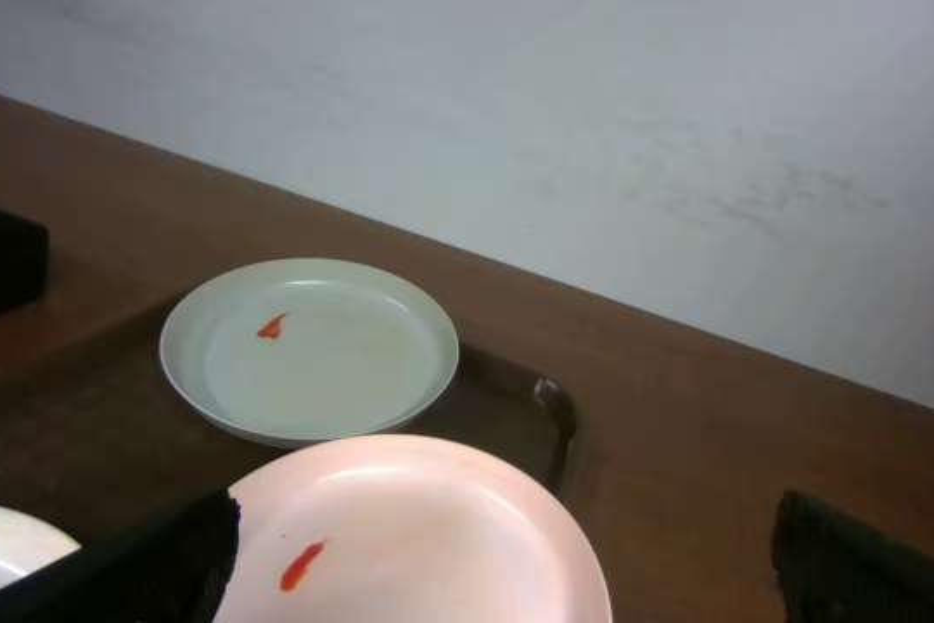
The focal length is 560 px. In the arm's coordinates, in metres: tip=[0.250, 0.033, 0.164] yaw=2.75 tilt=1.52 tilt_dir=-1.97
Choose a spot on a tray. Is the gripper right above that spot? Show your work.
Tray: at (85, 449)
Spot straight below the gripper: below the image
Error right in the image ~ -0.181 m
Error up in the image ~ 0.152 m
Image right, in the arm's axes = (cos(yaw), sin(yaw)) = (cos(2.75), sin(2.75)) = (-0.924, 0.382)
Image up, in the arm's axes = (-sin(yaw), cos(yaw)) = (-0.382, -0.924)
Move = error right * image right + error up * image up = -0.181 * (-0.924, 0.382) + 0.152 * (-0.382, -0.924) = (0.109, -0.210) m
Target = tip + move = (0.250, 0.033) + (0.109, -0.210) = (0.359, -0.177) m
Length of the move = sqrt(0.109**2 + (-0.210)**2) = 0.237 m
Lined up (within 0.02 m)? 0.237 >= 0.02, so no
